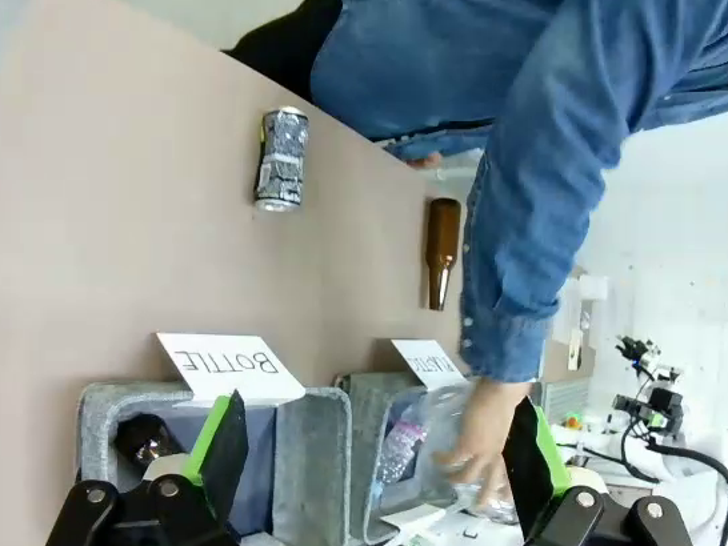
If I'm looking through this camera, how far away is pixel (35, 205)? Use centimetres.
Pixel (35, 205) sits about 34.8 centimetres away.
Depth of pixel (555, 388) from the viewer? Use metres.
The depth is 2.052 metres.
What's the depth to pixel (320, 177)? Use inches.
That's 24.7 inches.
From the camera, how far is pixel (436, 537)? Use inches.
Depth: 39.2 inches.
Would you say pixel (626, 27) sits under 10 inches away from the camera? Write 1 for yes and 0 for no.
0
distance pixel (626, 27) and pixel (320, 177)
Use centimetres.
approx 41.4 centimetres
